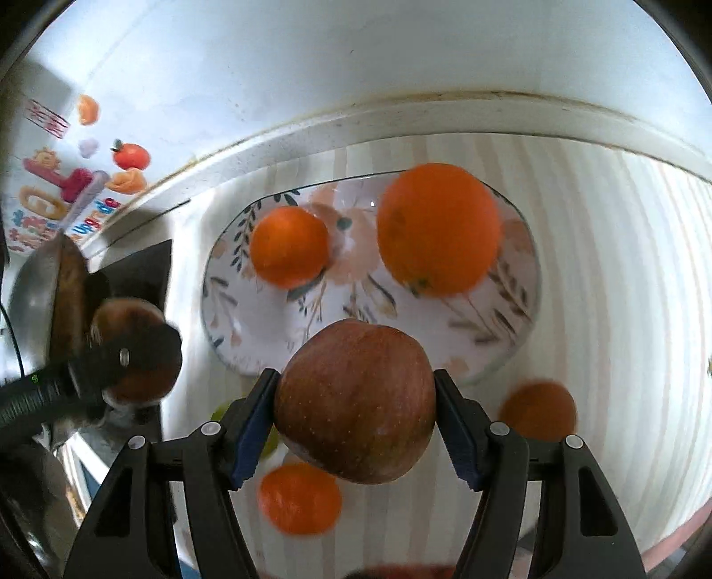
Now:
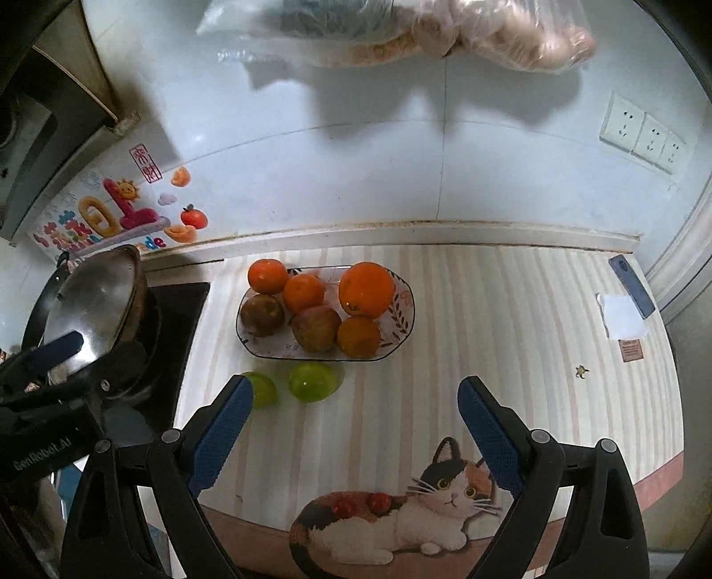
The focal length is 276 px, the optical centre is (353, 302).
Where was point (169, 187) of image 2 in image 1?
[83, 130]
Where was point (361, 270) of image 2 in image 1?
[427, 180]
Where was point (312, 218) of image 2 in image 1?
[308, 98]
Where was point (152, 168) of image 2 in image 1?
[54, 119]
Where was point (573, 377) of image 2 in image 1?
[703, 374]
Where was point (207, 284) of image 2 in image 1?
[170, 242]
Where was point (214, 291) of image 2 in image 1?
[179, 250]
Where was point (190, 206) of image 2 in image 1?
[118, 142]
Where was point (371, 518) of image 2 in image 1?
out of view
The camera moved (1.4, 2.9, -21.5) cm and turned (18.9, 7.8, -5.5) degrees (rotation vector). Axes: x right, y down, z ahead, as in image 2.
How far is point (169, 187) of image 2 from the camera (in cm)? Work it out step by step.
In image 1: (83, 130)
Lens distortion: too large to triangulate
Estimated depth ~ 37.7 cm
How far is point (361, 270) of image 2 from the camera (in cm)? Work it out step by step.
In image 1: (427, 180)
Lens distortion: too large to triangulate
Estimated depth ~ 36.7 cm
